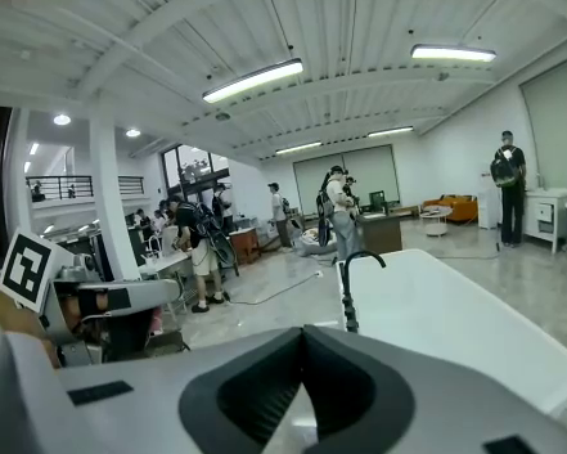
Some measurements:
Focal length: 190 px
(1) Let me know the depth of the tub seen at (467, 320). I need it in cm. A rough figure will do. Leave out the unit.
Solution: 69
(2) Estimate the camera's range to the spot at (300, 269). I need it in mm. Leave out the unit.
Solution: 3291
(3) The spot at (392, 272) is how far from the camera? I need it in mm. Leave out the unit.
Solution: 1416
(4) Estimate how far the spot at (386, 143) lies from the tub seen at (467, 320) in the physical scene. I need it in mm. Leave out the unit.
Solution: 5201
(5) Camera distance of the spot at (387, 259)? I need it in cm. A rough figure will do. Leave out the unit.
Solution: 145
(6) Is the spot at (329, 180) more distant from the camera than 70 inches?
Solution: Yep.
